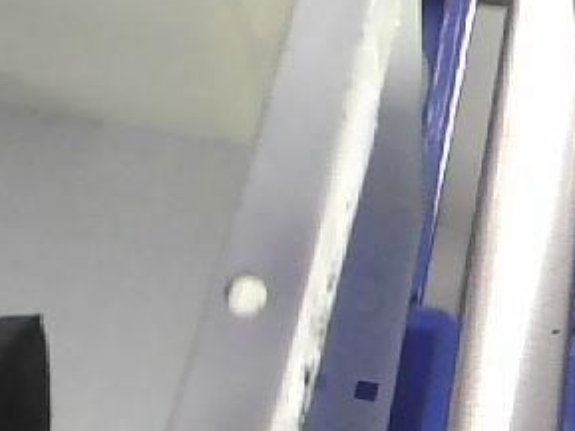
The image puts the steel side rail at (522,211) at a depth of 36.3 centimeters.
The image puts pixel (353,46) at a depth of 17.6 centimeters.
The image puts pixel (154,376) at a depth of 37.4 centimeters.
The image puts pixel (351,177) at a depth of 18.2 centimeters.
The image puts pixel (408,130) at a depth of 29.2 centimeters.
